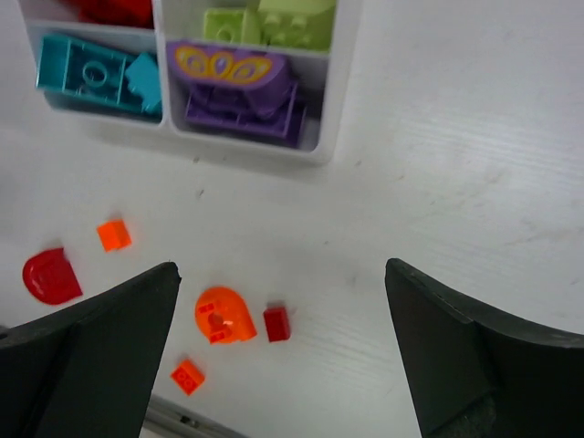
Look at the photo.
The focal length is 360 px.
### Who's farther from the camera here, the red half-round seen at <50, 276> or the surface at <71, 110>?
The red half-round seen at <50, 276>

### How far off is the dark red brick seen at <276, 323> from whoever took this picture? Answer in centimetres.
~27.3 cm

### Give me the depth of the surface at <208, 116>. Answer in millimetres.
~210 mm

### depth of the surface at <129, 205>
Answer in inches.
~12.1 in

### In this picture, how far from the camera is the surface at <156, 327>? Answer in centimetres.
~12.5 cm

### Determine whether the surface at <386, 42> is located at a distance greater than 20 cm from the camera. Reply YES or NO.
YES

